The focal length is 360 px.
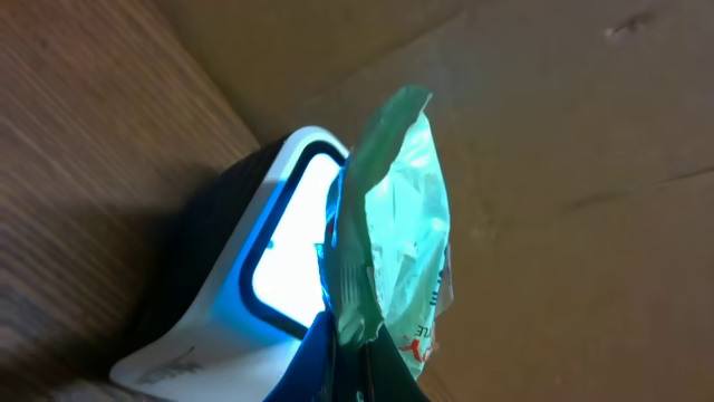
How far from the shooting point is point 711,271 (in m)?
0.234

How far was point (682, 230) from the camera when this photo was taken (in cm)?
22.4

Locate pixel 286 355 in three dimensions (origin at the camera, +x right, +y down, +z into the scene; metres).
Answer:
(-0.027, 0.063, 0.145)

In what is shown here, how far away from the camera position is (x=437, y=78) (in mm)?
213

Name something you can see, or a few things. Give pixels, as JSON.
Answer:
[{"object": "glowing blue window", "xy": [279, 262]}]

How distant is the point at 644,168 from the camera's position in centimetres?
20.9

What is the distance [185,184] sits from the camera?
201 millimetres

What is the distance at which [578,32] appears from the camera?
0.182m

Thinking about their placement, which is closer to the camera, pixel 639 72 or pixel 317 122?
pixel 639 72

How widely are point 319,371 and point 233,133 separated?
209 millimetres

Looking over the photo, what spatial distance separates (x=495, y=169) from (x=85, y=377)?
236mm

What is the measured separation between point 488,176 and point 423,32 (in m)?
0.100

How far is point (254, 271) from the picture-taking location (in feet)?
0.442

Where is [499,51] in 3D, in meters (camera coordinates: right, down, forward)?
(0.079, -0.080, 0.196)

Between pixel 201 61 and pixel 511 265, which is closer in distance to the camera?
pixel 201 61

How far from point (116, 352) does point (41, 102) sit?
11.2 cm

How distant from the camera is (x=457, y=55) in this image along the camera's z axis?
203 millimetres

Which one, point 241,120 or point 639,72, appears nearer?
point 639,72
